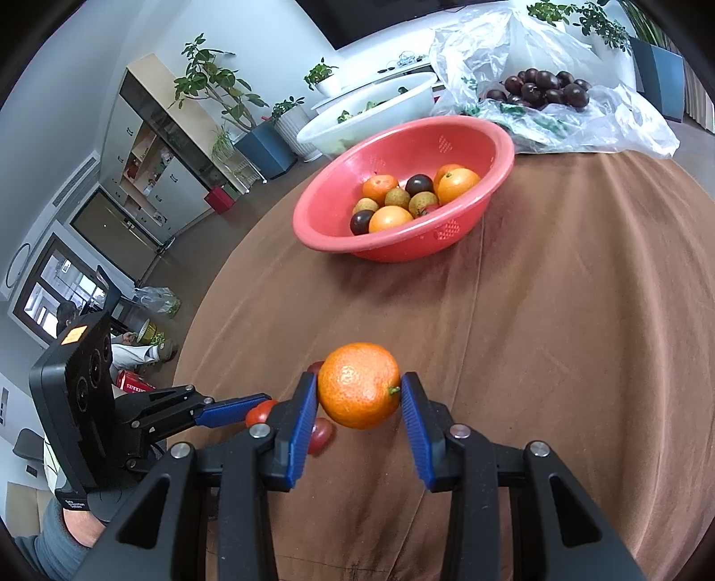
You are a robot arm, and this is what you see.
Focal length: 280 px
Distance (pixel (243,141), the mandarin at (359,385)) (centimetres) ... 261.5
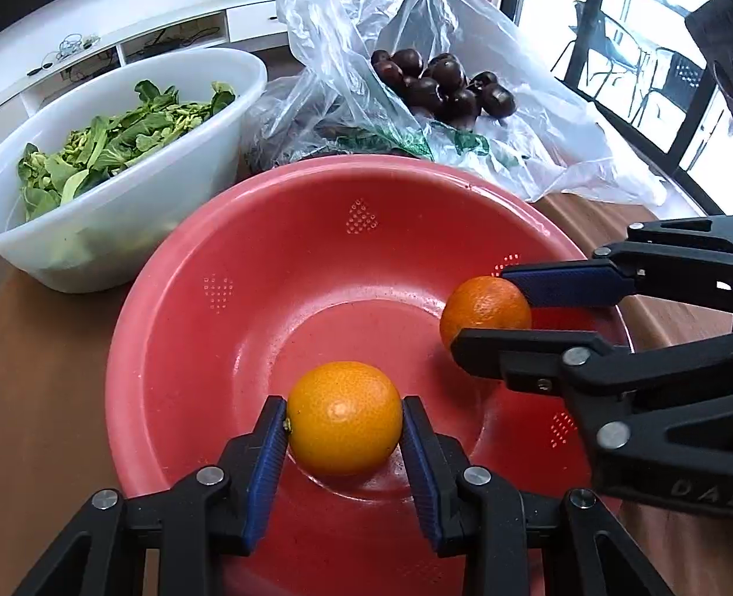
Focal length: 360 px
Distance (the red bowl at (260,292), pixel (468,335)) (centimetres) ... 9.5
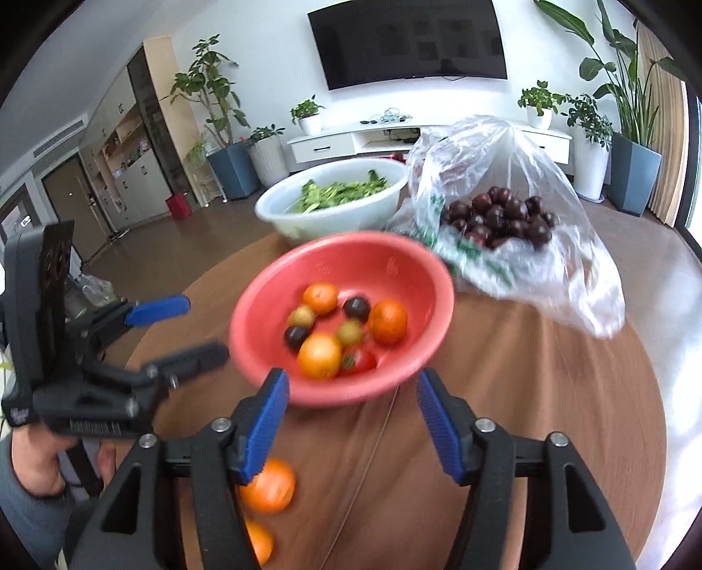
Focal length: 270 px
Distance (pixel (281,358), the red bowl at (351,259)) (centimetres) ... 13.0
